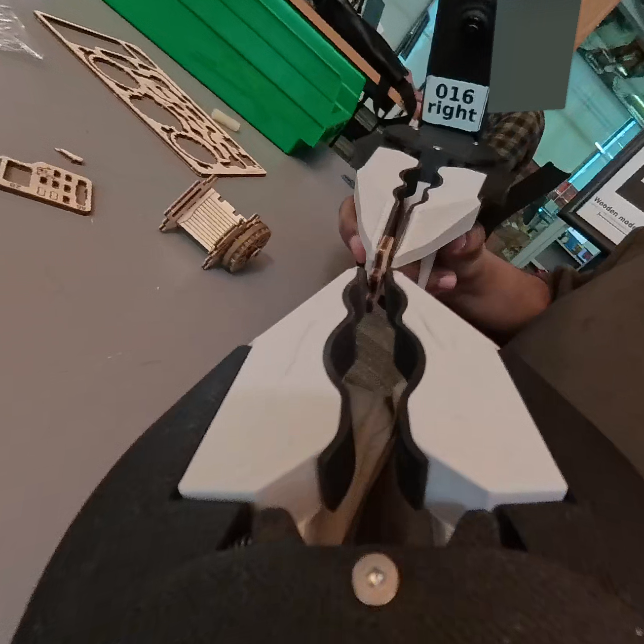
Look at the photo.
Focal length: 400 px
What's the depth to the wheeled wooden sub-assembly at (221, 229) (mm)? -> 238 mm
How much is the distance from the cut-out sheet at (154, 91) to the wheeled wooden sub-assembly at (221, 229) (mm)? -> 191 mm
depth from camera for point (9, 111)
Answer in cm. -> 23.0 cm
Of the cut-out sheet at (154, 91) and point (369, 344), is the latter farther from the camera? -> No
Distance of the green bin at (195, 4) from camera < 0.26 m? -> No
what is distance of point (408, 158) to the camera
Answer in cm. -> 20.9 cm
